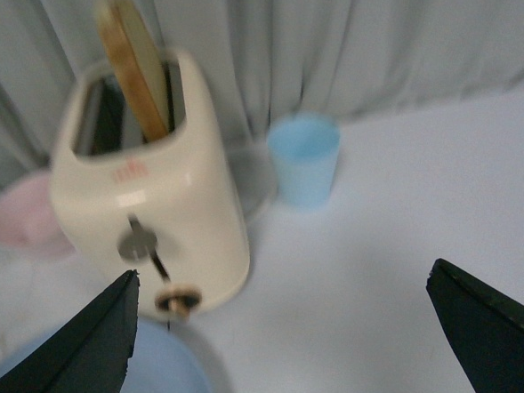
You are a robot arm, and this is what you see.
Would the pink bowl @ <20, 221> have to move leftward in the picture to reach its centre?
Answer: No
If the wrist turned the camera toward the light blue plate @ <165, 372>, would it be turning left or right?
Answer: Left
